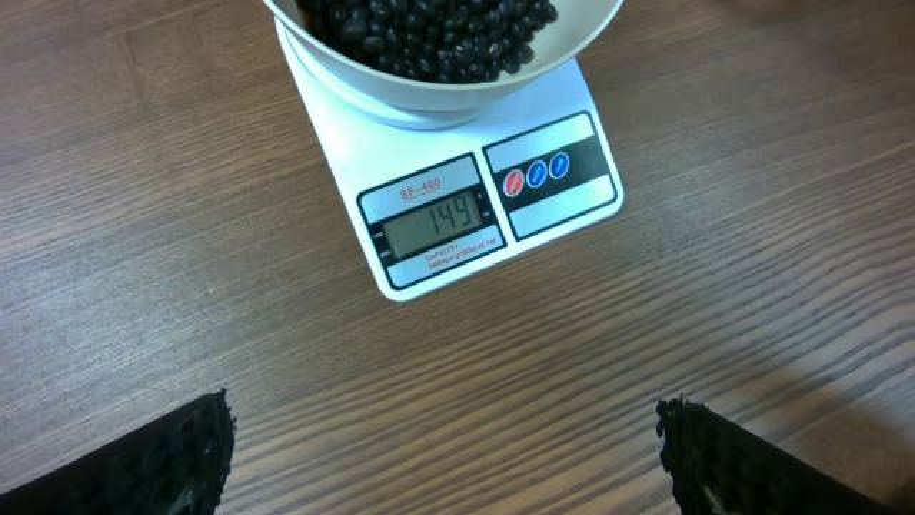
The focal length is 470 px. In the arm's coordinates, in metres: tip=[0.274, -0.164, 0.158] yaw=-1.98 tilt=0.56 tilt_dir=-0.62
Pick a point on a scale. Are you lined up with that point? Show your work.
Scale: at (468, 185)
Where the gripper would land: (416, 346)
Gap right in the image ≈ 0.026 m
Gap up in the image ≈ 0.089 m
Image right, in the arm's axes = (cos(yaw), sin(yaw)) = (cos(-1.98), sin(-1.98)) = (-0.398, -0.917)
Image up, in the arm's axes = (-sin(yaw), cos(yaw)) = (0.917, -0.398)
Move = gap right · image right + gap up · image up = 0.026 · (-0.398, -0.917) + 0.089 · (0.917, -0.398) = (0.071, -0.059) m
Goal = tip + move = (0.274, -0.164) + (0.071, -0.059) = (0.345, -0.223) m
Length of the move = √(0.071² + (-0.059)²) = 0.092 m
Lined up (within 0.02 m)? 0.092 ≥ 0.02, so no
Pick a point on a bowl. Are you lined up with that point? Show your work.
Bowl: at (436, 95)
Where the gripper would land: (416, 346)
Gap right in the image ≈ 0.002 m
Gap up in the image ≈ 0.103 m
Image right, in the arm's axes = (cos(yaw), sin(yaw)) = (cos(-1.98), sin(-1.98)) = (-0.398, -0.917)
Image up, in the arm's axes = (-sin(yaw), cos(yaw)) = (0.917, -0.398)
Move = gap right · image right + gap up · image up = 0.002 · (-0.398, -0.917) + 0.103 · (0.917, -0.398) = (0.094, -0.043) m
Goal = tip + move = (0.274, -0.164) + (0.094, -0.043) = (0.368, -0.207) m
Length of the move = √(0.094² + (-0.043)²) = 0.103 m
Lined up (within 0.02 m)? 0.103 ≥ 0.02, so no
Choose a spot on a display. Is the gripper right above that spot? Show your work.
Display: at (446, 219)
Where the gripper would land: (416, 346)
Gap right in the image ≈ 0.015 m
Gap up in the image ≈ 0.070 m
Image right, in the arm's axes = (cos(yaw), sin(yaw)) = (cos(-1.98), sin(-1.98)) = (-0.398, -0.917)
Image up, in the arm's axes = (-sin(yaw), cos(yaw)) = (0.917, -0.398)
Move = gap right · image right + gap up · image up = 0.015 · (-0.398, -0.917) + 0.070 · (0.917, -0.398) = (0.058, -0.042) m
Goal = tip + move = (0.274, -0.164) + (0.058, -0.042) = (0.332, -0.206) m
Length of the move = √(0.058² + (-0.042)²) = 0.072 m
Lined up (within 0.02 m)? 0.072 ≥ 0.02, so no
